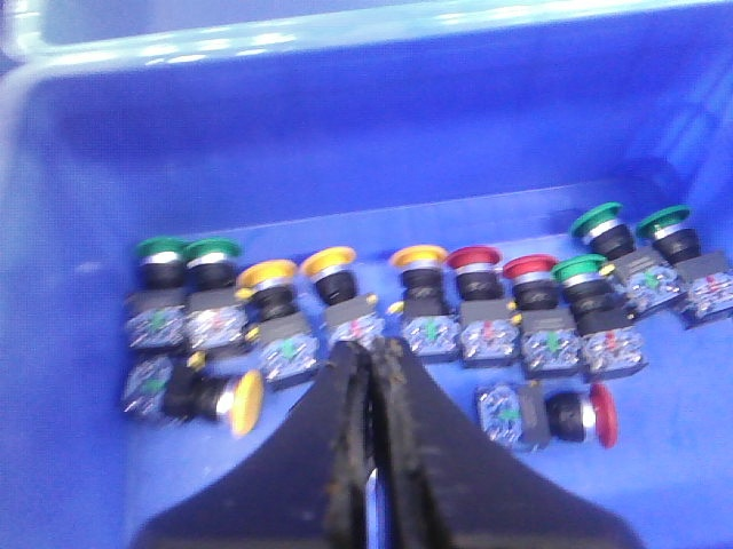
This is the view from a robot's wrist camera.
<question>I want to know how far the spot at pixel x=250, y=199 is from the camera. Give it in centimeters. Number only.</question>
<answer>39.1</answer>
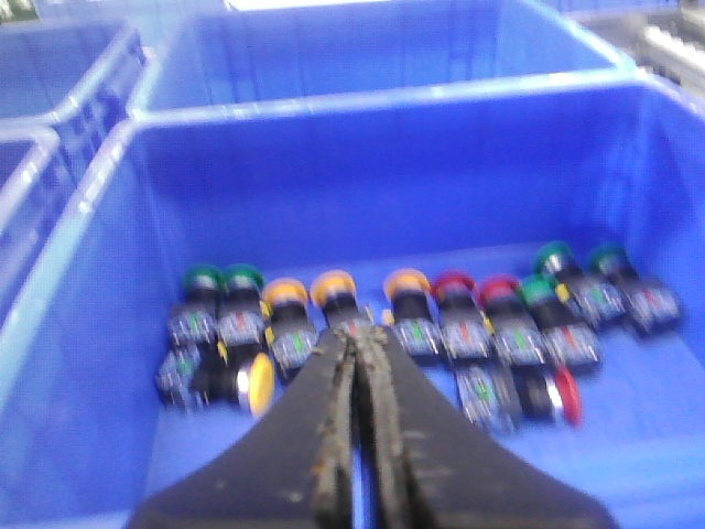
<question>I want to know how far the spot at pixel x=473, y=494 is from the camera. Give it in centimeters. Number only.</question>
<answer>6.3</answer>
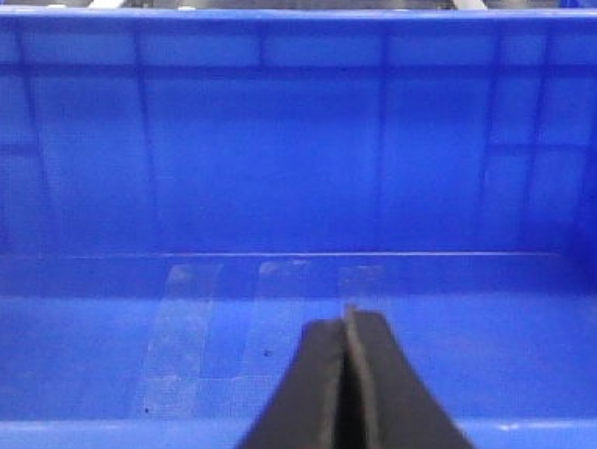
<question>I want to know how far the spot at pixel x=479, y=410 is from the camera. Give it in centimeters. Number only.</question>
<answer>38.5</answer>
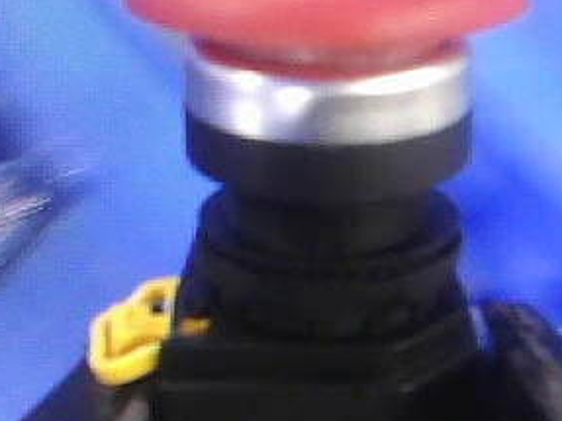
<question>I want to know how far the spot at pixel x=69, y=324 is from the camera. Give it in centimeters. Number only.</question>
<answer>30.2</answer>
